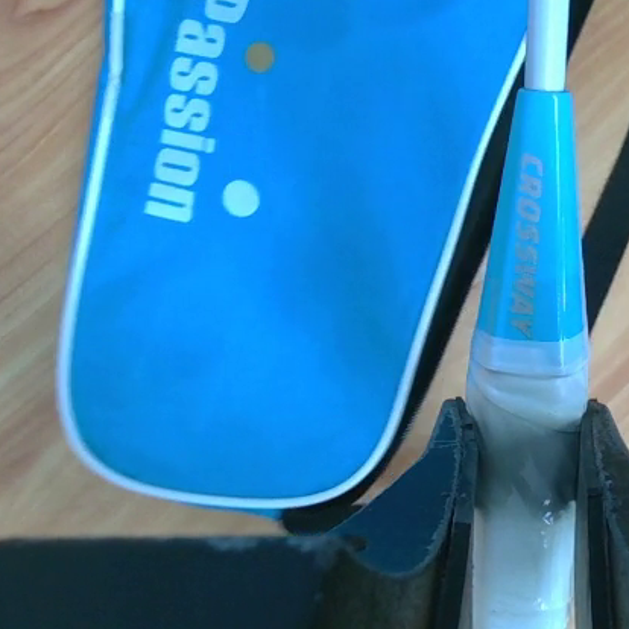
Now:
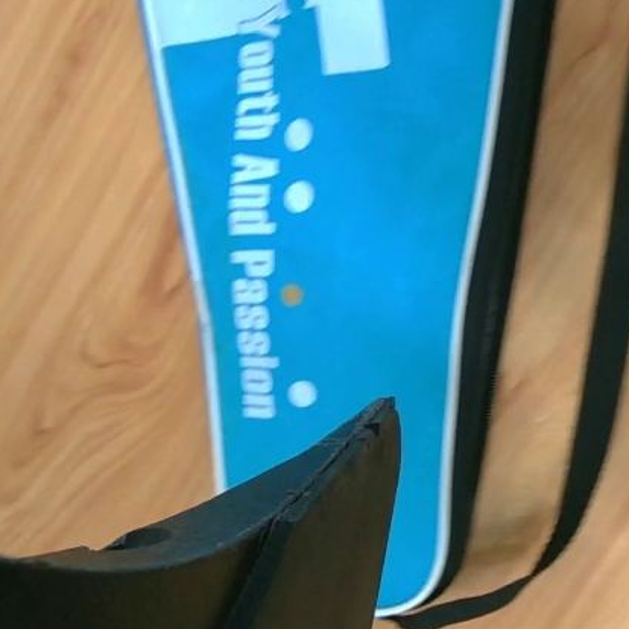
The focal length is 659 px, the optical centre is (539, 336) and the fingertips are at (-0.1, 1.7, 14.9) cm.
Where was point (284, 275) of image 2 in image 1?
[254, 30]
